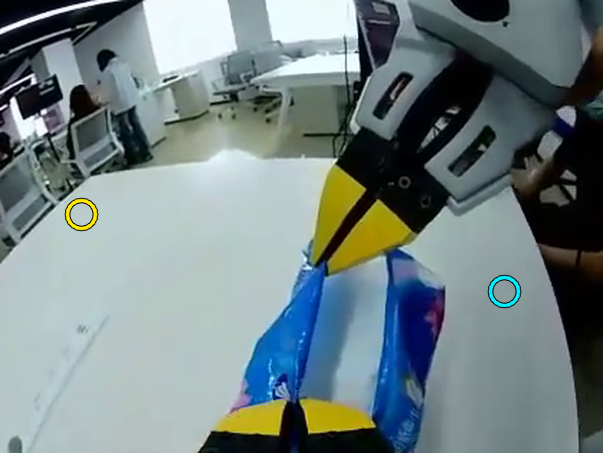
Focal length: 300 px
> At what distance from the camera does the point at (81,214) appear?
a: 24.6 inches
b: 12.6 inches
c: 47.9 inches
a
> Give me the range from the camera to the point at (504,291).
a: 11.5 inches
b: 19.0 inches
a
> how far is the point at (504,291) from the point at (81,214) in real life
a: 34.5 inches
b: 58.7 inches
a
